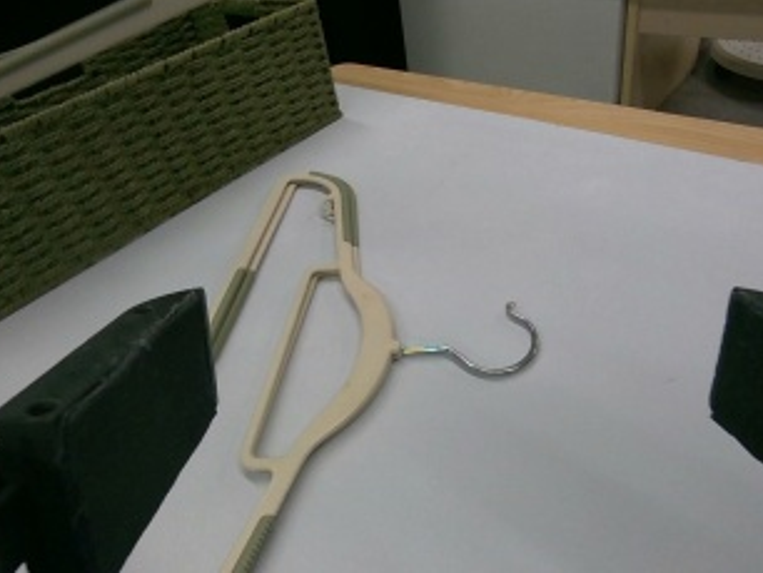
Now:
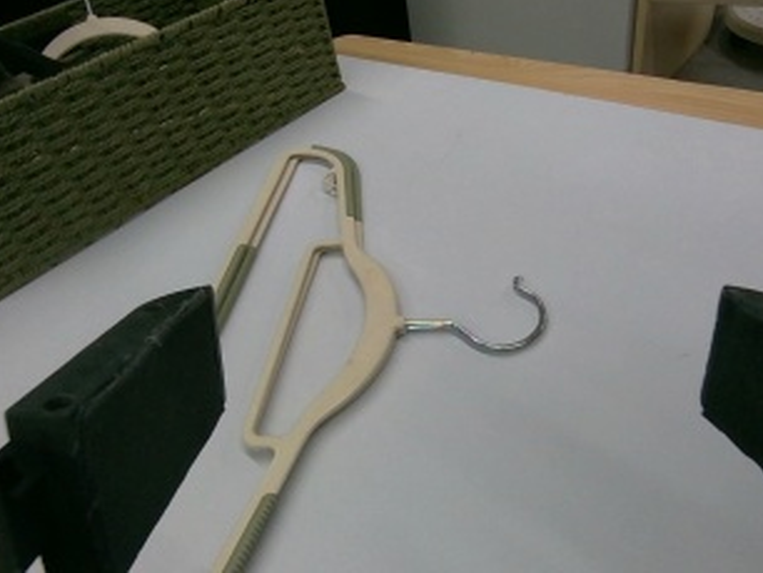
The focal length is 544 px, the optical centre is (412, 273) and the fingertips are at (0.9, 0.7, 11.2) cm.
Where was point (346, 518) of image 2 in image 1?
[343, 539]
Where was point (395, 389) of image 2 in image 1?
[391, 412]
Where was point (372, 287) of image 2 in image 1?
[369, 311]
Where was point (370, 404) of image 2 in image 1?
[367, 427]
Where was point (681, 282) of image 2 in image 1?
[670, 308]
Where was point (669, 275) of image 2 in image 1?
[657, 301]
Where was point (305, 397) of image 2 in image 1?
[303, 419]
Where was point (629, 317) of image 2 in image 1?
[619, 342]
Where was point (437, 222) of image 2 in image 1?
[432, 248]
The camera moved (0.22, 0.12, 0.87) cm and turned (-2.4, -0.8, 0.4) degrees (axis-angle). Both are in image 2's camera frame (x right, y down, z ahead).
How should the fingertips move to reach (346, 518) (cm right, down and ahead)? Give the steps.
Match in image 1: (343, 539)
Lens distortion: small
With the camera's turn undone = (343, 539) rotated by (2.4, 0.8, -0.4) degrees = (354, 511)
Shift in x = 354 − 346 = 8 px, too small to triangulate
Depth by eye ≈ 23.4 cm
Right of the camera = (x − centre x) × depth ÷ focal length = (346 − 412) × 23.4 ÷ 544 = -2.8 cm
Down from the camera = (y − centre y) × depth ÷ focal length = (518 − 273) × 23.4 ÷ 544 = 10.5 cm
From the fingertips = (right, down, depth) − fingertips = (-2.8, 10.5, 23.4) − (0.9, 0.7, 11.2) = (-3.7, 9.8, 12.2) cm
Between the fingers? no
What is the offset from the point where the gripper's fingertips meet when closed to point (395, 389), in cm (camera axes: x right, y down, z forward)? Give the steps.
Match in image 1: (391, 412)
Lens distortion: small
With the camera's turn undone = (391, 412) rotated by (2.4, 0.8, -0.4) degrees = (400, 388)
Shift in x = 400 − 395 = 5 px, too small to triangulate
Depth by eye ≈ 27.9 cm
Right of the camera = (x − centre x) × depth ÷ focal length = (395 − 412) × 27.9 ÷ 544 = -0.9 cm
Down from the camera = (y − centre y) × depth ÷ focal length = (389 − 273) × 27.9 ÷ 544 = 5.9 cm
From the fingertips = (right, down, depth) − fingertips = (-0.9, 5.9, 27.9) − (0.9, 0.7, 11.2) = (-1.8, 5.2, 16.7) cm
Between the fingers? no
